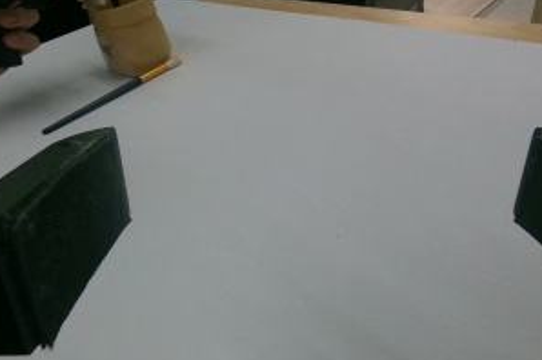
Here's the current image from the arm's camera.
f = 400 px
Determine whether the tan ceramic cup is wider than 10 centimeters.
=> No
